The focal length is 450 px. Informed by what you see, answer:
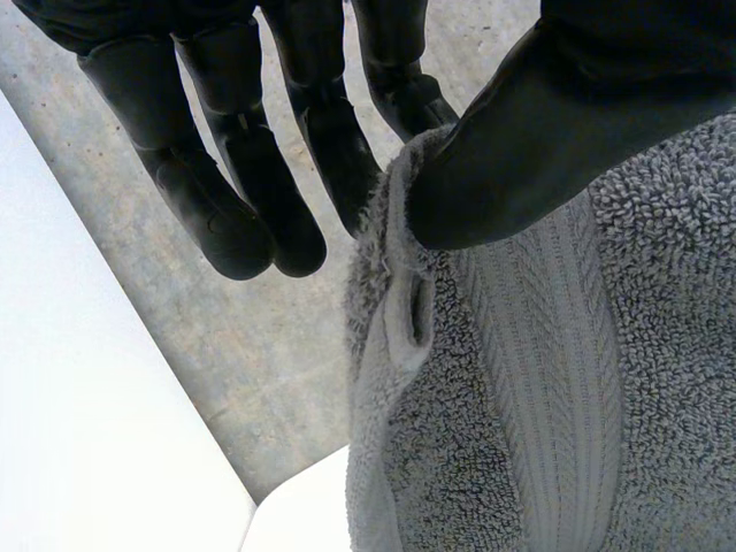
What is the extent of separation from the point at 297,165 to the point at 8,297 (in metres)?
0.376

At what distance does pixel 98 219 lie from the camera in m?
0.644

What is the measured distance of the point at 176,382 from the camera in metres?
0.640

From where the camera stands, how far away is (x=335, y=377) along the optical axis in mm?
667

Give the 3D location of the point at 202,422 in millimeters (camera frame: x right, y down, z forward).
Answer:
(-236, 203, 639)

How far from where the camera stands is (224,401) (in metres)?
0.661

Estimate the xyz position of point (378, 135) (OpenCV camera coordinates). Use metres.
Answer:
(0.014, -0.210, 0.653)

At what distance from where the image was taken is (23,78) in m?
0.628

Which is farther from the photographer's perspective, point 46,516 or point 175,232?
point 175,232

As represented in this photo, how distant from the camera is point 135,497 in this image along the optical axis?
44.5 centimetres

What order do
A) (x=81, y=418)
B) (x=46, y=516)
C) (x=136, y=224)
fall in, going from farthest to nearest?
(x=136, y=224), (x=81, y=418), (x=46, y=516)

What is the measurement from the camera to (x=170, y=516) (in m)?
0.474

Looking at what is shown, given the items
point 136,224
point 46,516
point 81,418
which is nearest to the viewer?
point 46,516

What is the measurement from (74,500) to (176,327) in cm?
30.1

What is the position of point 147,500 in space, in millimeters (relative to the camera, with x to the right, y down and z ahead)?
(-226, 226, 457)

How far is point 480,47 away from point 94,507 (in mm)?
722

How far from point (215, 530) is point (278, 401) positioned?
0.186 m

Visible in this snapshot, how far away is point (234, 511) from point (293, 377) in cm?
18.8

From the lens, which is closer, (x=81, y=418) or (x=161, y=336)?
(x=81, y=418)

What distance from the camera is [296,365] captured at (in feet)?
2.175

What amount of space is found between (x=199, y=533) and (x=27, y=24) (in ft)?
2.335

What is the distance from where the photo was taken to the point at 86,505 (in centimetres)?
38.9

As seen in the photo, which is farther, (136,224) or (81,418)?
(136,224)
